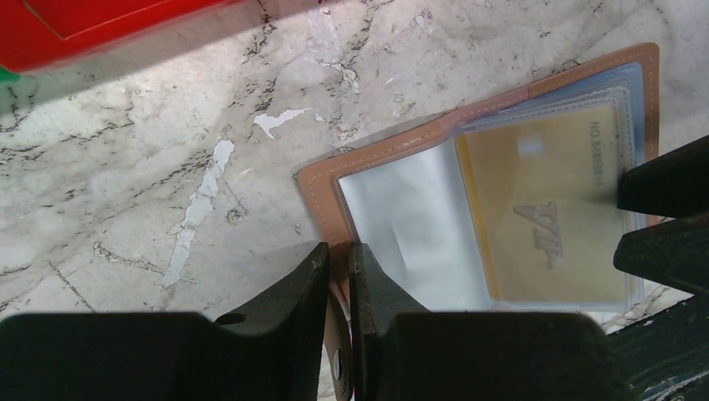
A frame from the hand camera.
1. need distance the surface at x=418, y=219 to the surface at x=79, y=27
1. 46.5 inches 2. 4.9 inches 3. 21.9 inches 4. 10.3 inches
2. 4.9 inches
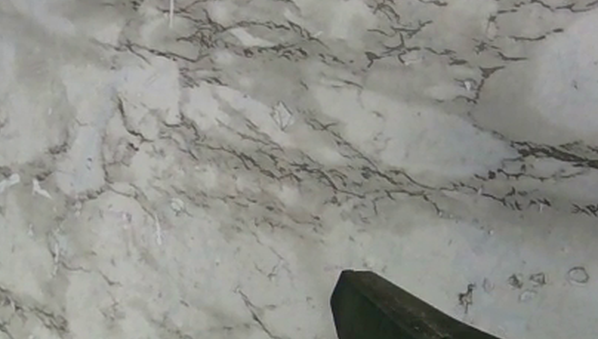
2. need distance the surface at x=398, y=153 to the surface at x=39, y=188
1. 3.7 inches 2. 8.0 inches 3. 1.7 inches
2. 8.0 inches
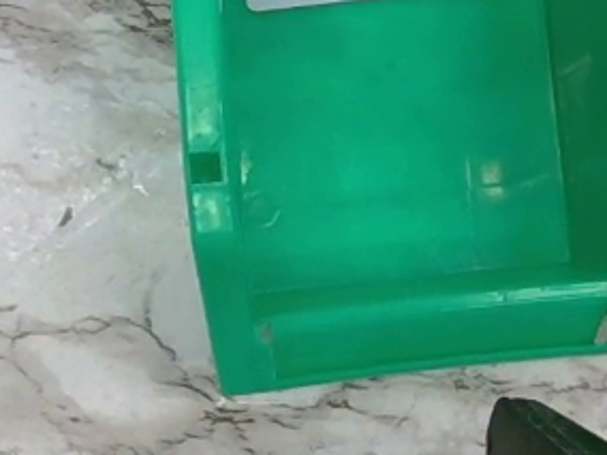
3. need distance the surface at x=351, y=261 to the surface at x=424, y=315
1. 2.0 inches 2. 9.8 inches 3. 3.4 inches 4. 5.7 inches
1. 2.0 inches
